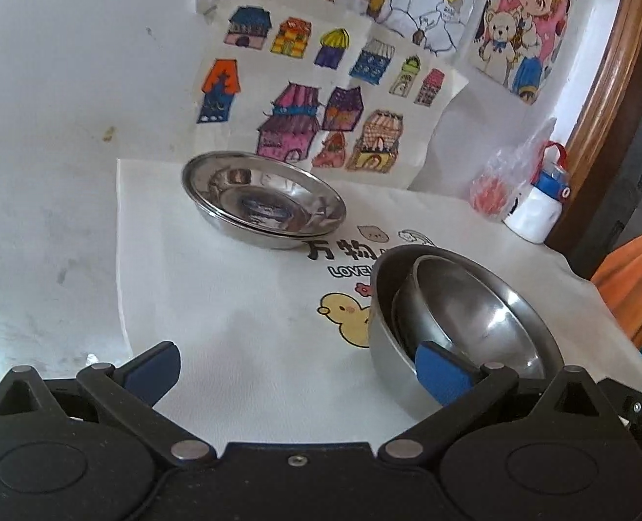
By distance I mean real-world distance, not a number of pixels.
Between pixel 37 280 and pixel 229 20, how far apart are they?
1.386 ft

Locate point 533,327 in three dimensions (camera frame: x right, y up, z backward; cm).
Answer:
(16.8, -5.2, -24.8)

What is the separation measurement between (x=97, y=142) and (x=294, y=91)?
0.24m

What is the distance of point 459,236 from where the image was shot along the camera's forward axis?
1.708ft

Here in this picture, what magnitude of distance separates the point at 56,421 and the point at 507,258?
589 mm

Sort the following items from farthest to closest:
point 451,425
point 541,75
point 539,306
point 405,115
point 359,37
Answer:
point 541,75, point 405,115, point 539,306, point 359,37, point 451,425

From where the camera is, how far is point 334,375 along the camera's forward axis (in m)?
0.24

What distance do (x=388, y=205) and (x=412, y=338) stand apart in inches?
13.42

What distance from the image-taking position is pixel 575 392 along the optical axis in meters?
0.08

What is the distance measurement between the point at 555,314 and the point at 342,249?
0.33 m

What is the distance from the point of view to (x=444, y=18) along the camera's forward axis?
0.41m

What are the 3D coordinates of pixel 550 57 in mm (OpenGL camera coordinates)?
(466, 400, -536)

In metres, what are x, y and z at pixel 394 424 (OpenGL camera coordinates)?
(0.050, -0.109, -0.223)

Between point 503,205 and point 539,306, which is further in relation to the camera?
point 503,205

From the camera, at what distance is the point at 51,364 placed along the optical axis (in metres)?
0.50

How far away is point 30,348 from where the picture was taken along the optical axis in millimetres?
457

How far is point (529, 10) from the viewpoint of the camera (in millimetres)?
446

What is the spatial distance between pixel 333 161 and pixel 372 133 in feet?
0.24

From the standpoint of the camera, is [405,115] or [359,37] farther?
[405,115]

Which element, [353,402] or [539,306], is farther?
[539,306]

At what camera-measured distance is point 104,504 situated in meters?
0.04

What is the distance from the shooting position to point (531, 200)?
1.954ft

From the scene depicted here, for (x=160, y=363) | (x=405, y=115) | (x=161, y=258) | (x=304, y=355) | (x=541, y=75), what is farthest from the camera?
(x=541, y=75)
